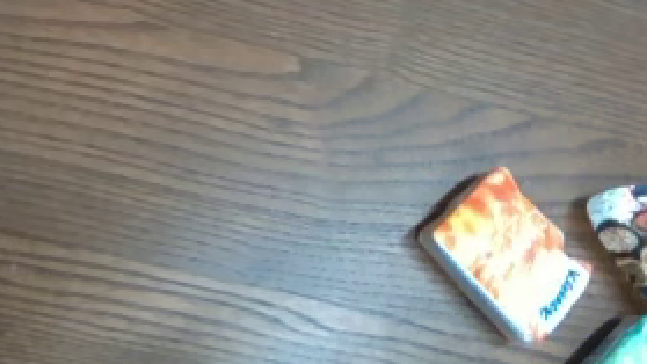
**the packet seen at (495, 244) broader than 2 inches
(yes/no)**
yes

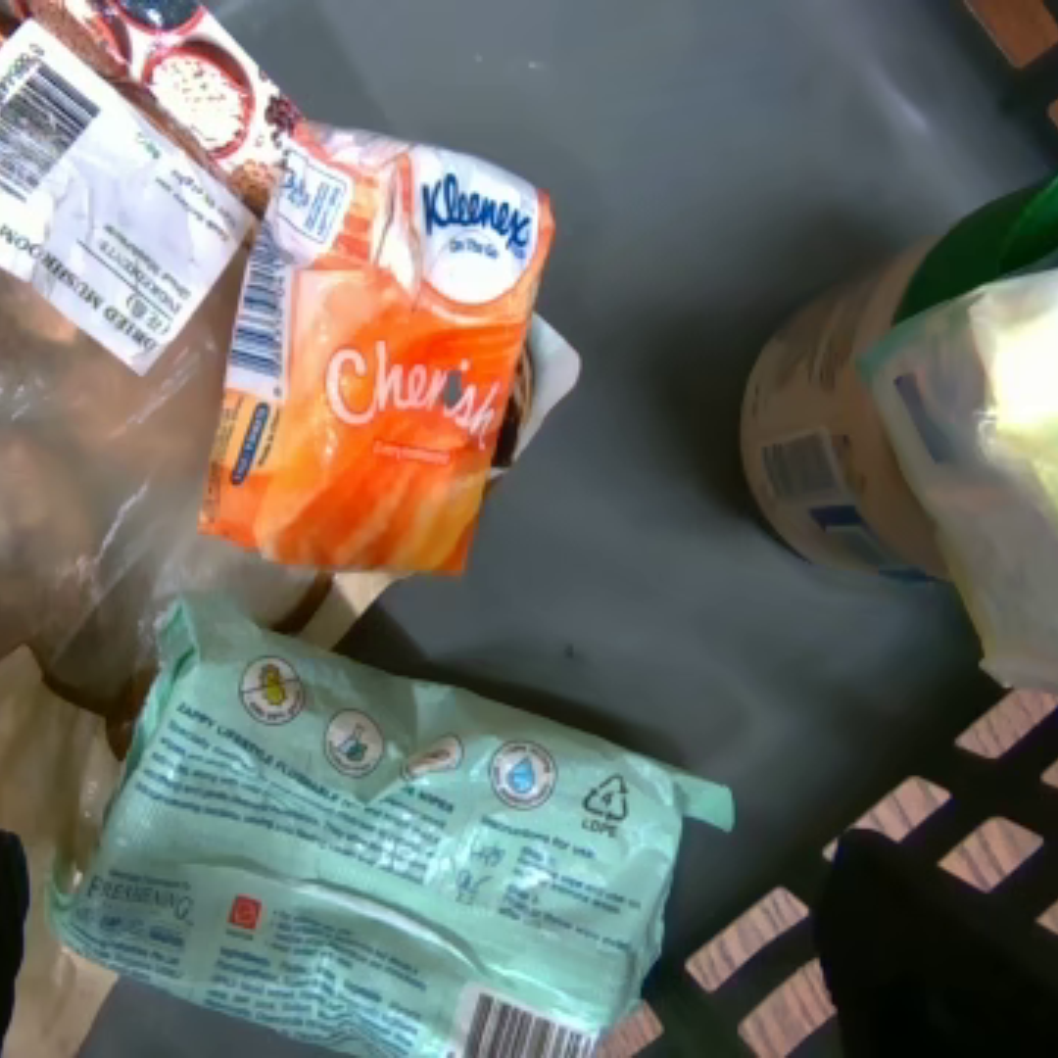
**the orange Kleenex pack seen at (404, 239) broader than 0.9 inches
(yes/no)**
yes

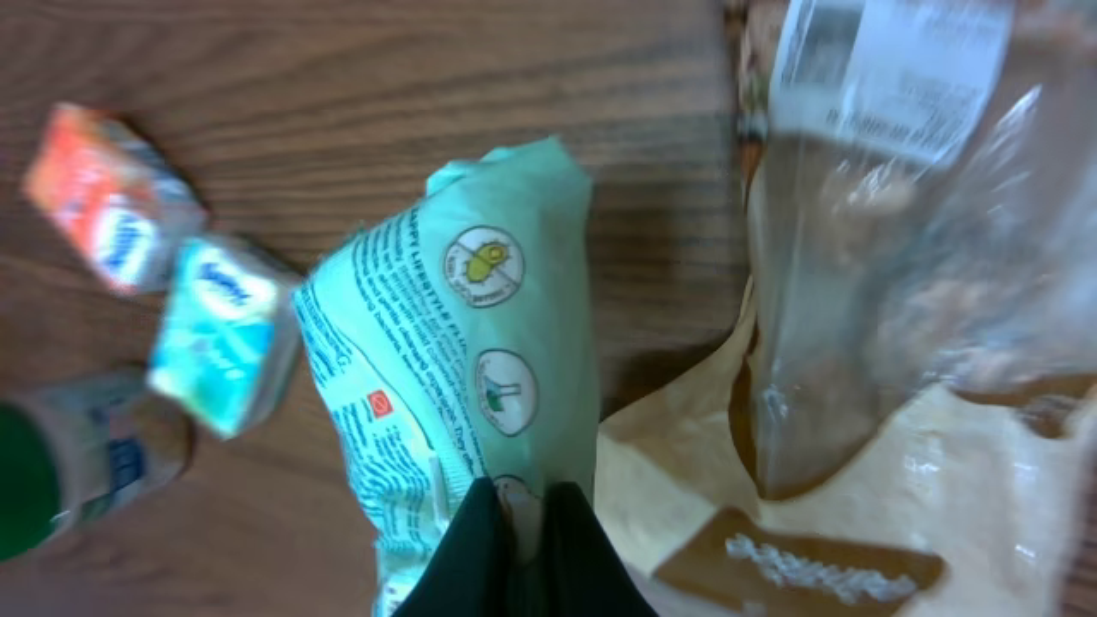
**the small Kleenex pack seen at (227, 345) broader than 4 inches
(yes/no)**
no

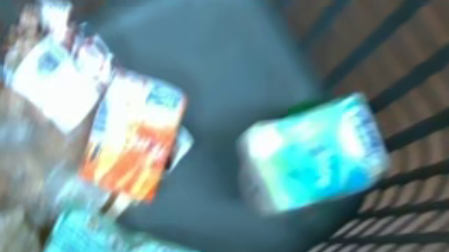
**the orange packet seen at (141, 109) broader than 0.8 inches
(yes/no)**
yes

